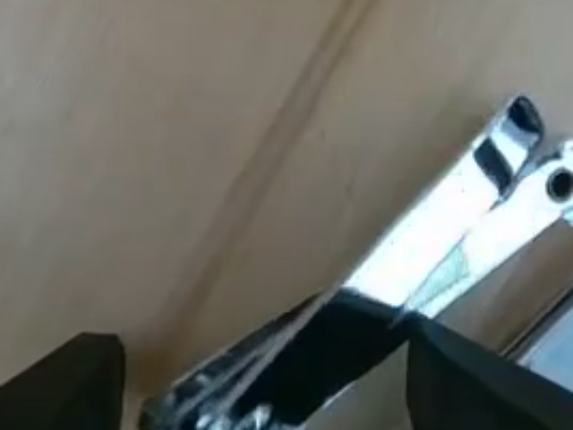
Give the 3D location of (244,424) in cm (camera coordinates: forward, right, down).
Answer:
(9.9, -0.6, 3.0)

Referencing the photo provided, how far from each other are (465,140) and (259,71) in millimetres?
30

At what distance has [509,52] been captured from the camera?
97 millimetres

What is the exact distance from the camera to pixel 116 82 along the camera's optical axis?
8.9 centimetres

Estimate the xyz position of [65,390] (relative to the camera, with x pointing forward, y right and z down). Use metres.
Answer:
(0.077, -0.026, 0.020)

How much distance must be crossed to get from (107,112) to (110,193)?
11 mm

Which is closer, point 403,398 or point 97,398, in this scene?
point 97,398

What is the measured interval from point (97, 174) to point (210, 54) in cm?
2.2

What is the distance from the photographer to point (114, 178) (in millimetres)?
91

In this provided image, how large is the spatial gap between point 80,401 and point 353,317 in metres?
0.04

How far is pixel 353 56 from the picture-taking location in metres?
0.09

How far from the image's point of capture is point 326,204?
0.10 meters

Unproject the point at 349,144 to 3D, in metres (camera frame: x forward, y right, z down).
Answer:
(0.096, 0.008, -0.010)

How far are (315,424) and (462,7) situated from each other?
62mm

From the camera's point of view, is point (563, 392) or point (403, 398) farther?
point (403, 398)

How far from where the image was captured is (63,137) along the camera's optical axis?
0.292 ft

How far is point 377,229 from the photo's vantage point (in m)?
0.10

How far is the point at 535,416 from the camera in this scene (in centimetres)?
7.7

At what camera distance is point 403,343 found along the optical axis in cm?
10.3
